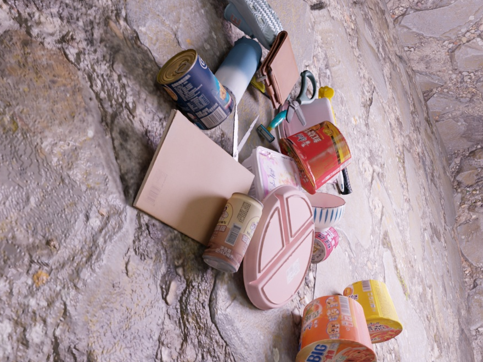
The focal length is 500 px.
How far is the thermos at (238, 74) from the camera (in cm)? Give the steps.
Edges: (253, 39), (226, 88)
Real size across the line of sight ≈ 10.6 cm
Size in the image = √((253 − 226)² + (88 − 39)²) = 56 px
Distance = focal length × real size / size in the image = 500 × 10.6 / 56 = 94.6 cm
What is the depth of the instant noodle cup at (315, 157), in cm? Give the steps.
Edges: (282, 137), (314, 193)
Real size across the line of sight ≈ 13.8 cm
Size in the image = √((314 − 282)² + (193 − 137)²) = 64 px
Distance = focal length × real size / size in the image = 500 × 13.8 / 64 = 107.8 cm
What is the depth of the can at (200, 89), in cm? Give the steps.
Edges: (170, 58), (222, 122)
Real size across the line of sight ≈ 13.2 cm
Size in the image = √((222 − 170)² + (122 − 58)²) = 82 px
Distance = focal length × real size / size in the image = 500 × 13.2 / 82 = 80.5 cm
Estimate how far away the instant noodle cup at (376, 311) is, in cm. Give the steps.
Edges: (358, 281), (392, 338)
Real size across the line of sight ≈ 15.7 cm
Size in the image = √((392 − 358)² + (338 − 281)²) = 66 px
Distance = focal length × real size / size in the image = 500 × 15.7 / 66 = 118.9 cm
